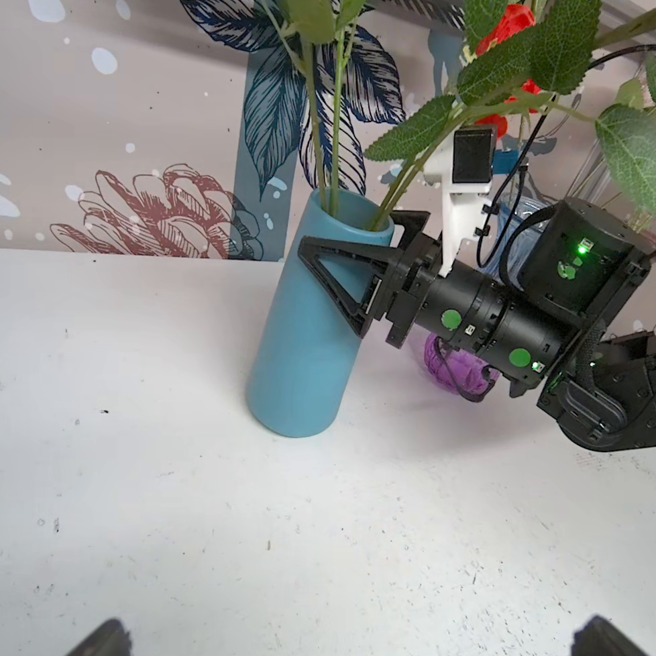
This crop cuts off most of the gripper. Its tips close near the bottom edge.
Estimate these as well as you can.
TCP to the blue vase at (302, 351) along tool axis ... 30.9 cm
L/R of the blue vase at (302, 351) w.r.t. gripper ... left
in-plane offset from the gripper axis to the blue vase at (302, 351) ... 3.8 cm left, 7.0 cm down
